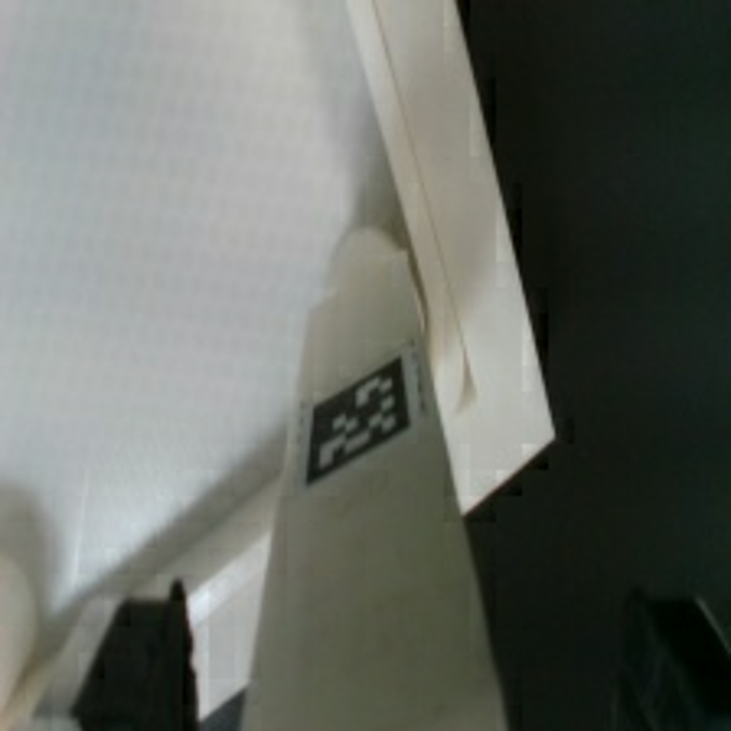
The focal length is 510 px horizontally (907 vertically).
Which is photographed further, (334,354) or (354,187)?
(354,187)

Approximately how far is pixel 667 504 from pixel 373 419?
0.16 meters

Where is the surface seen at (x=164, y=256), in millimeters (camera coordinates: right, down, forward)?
(-74, -21, 186)

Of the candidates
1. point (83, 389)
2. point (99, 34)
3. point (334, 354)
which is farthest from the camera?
point (83, 389)

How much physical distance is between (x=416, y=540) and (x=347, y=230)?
0.11 meters

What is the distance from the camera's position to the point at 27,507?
20.0 cm

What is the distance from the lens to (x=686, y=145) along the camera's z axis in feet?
0.61

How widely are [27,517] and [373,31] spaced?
0.17 meters

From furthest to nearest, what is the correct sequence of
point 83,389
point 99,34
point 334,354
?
point 83,389 → point 99,34 → point 334,354

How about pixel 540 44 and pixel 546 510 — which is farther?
pixel 546 510

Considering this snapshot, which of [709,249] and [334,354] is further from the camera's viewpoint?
[709,249]

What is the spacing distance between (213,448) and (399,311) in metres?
0.10

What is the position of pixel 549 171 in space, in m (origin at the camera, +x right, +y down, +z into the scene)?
(0.065, -0.038, 0.186)

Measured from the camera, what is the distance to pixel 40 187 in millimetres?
179

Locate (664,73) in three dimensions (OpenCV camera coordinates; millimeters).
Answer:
(103, -57, 182)

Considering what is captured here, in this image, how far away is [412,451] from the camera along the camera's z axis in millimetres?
97

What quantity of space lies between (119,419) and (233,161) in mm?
72

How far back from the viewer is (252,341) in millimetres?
193

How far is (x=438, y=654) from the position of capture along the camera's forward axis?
0.225 feet

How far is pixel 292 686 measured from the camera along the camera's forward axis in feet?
0.24

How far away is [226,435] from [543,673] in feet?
0.48

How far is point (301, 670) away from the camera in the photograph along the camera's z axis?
75 millimetres

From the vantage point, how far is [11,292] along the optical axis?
185 millimetres
